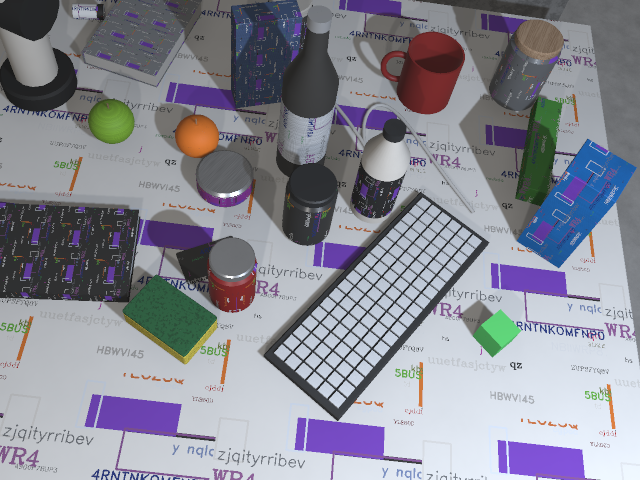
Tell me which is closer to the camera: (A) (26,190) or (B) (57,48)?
(A) (26,190)

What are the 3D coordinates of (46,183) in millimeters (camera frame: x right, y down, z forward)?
(-404, -83, 1061)

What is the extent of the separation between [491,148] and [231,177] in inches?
17.08

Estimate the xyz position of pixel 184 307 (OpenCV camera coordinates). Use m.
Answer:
(-0.179, 0.089, 0.950)

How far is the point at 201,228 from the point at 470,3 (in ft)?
2.81

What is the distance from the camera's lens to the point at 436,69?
4.027 ft

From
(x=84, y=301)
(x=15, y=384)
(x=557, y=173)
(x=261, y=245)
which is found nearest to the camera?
(x=15, y=384)

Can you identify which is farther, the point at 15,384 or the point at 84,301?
the point at 84,301

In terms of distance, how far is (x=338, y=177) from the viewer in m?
1.12

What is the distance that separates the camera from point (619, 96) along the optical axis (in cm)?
247.1

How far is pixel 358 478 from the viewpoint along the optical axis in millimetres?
900

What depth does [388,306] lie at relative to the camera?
1002 mm

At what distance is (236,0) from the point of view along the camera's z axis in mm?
1287

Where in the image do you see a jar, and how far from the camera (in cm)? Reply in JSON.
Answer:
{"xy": [309, 204], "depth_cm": 95.7}

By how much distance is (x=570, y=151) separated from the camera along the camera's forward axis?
3.923 ft

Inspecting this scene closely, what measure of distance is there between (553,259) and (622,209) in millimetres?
1310

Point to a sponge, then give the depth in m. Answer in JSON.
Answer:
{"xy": [170, 319], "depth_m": 0.939}

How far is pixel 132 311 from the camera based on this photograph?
3.082ft

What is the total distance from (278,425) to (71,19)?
2.550ft
